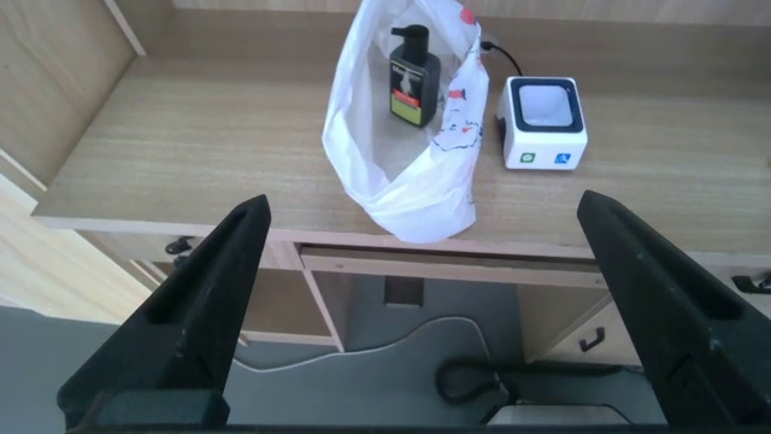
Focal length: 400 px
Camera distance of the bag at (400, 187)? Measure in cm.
39.1 cm, roughly.
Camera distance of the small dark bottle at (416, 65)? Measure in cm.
49.6 cm, roughly.
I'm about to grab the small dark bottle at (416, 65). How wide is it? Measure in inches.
It measures about 2.5 in.
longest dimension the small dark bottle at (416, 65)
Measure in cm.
13.1 cm or so.
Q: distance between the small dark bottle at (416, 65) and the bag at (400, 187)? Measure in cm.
Somewhere around 19.5 cm.
